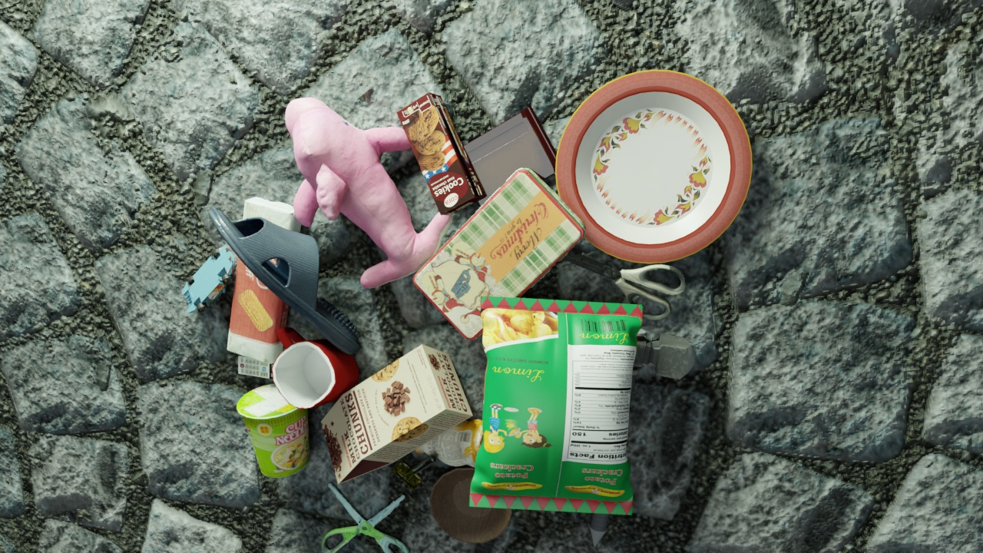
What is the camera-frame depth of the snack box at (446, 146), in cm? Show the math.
Edges: (416, 99), (465, 205)
Real size parallel to the image plane: about 14.5 cm
Apparent size = sqrt((465 - 416)^2 + (205 - 99)^2) = 117 px
Focal length: about 700 px
Distance = focal length * real size / apparent size = 700 * 14.5 / 117 = 86.8 cm
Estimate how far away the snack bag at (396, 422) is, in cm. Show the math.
Edges: (328, 450), (457, 374)
Real size parallel to the image plane: about 20.1 cm
Apparent size = sqrt((457 - 328)^2 + (450 - 374)^2) = 150 px
Distance = focal length * real size / apparent size = 700 * 20.1 / 150 = 93.8 cm
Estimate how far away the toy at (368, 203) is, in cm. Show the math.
Edges: (301, 97), (400, 279)
Real size parallel to the image plane: about 25.7 cm
Apparent size = sqrt((400 - 301)^2 + (279 - 97)^2) = 207 px
Distance = focal length * real size / apparent size = 700 * 25.7 / 207 = 86.9 cm
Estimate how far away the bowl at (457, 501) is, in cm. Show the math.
Edges: (439, 478), (494, 538)
Real size parallel to the image plane: about 11.6 cm
Apparent size = sqrt((494 - 439)^2 + (538 - 478)^2) = 81 px
Distance = focal length * real size / apparent size = 700 * 11.6 / 81 = 100.2 cm
